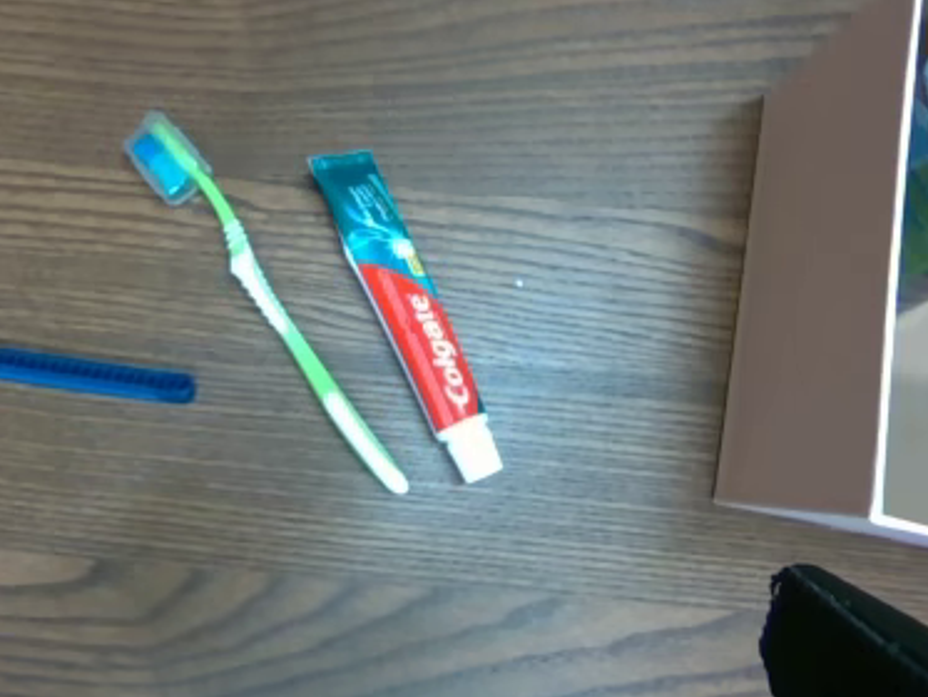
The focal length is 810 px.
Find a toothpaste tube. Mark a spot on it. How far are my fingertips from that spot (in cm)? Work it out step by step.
Where the fingertips would meet: pixel (367, 592), depth: about 9.5 cm
Toothpaste tube: pixel (376, 240), depth: about 32.6 cm
Forward = object depth - fingertip depth = 32.6 - 9.5 = 23.1 cm
Right of the fingertips: about 0.1 cm
Down from the fingertips: about -6.0 cm
Distance = sqrt(forward^2 + right^2 + down^2) = sqrt(23.1^2 + 0.1^2 + (-6.0)^2) = 23.9 cm
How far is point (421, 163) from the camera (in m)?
0.350
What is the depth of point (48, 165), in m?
0.345
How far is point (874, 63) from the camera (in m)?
0.271
